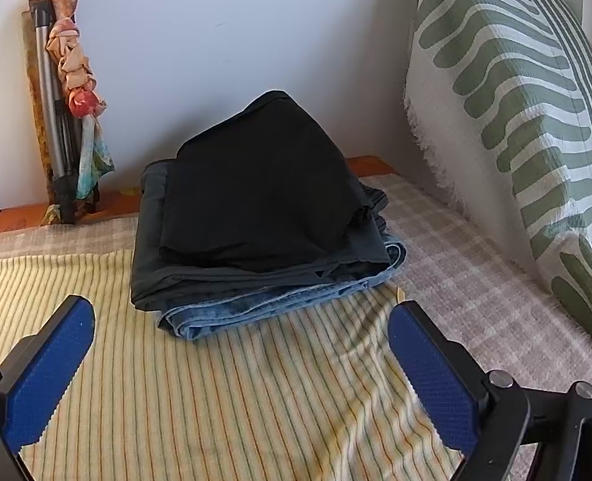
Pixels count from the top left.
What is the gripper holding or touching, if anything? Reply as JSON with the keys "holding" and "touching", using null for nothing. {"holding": null, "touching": null}
Could you estimate how far pixel (327, 111) is from the camera? A rough figure will do. 0.58 m
What's nearer the camera in this picture, pixel (123, 475) or pixel (62, 121)? pixel (123, 475)
What is the depth value of pixel (316, 442)? A rough figure will do. 0.23 m
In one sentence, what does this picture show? An open gripper with blue pads faces a pile of folded dark and denim clothes resting on striped and checked fabric beside a pale wall.
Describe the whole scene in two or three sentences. A stack of folded dark clothes with blue denim at the bottom sits on a yellow striped cloth, which lies over a pale checked cover. Behind it is a plain pale wall, with a slim black and silver pole and a knotted colourful cloth at the left and a green and white patterned fabric hanging at the right. Two gripper fingers with blue pads reach in from the lower corners.
At what distance from the camera does the folded tripod @ (58, 112) appear? A rough figure will do. 0.35 m
